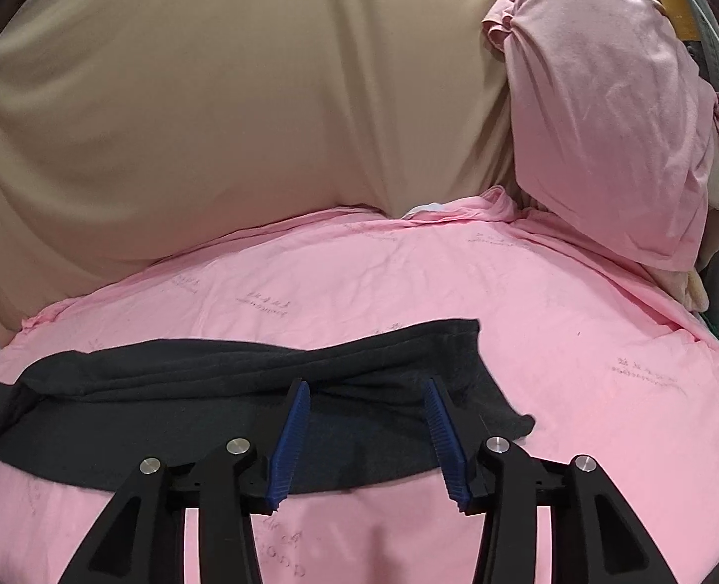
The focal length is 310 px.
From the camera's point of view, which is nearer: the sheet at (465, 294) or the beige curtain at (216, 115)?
sheet

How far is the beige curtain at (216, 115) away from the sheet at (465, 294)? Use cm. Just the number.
46.4

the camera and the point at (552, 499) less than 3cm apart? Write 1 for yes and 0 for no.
0

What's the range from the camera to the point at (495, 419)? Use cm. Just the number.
18.3

